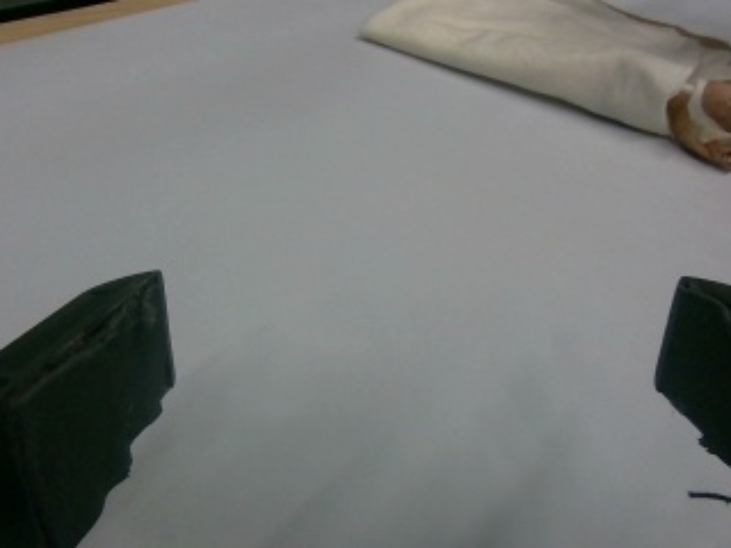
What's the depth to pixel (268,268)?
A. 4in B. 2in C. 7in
C
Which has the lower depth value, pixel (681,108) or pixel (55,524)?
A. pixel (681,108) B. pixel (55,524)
B
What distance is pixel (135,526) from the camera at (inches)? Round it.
5in
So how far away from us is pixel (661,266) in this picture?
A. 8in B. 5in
A
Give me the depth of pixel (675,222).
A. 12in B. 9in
B
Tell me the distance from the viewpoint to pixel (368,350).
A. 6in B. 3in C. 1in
A
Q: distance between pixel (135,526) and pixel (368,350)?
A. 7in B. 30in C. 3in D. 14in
C
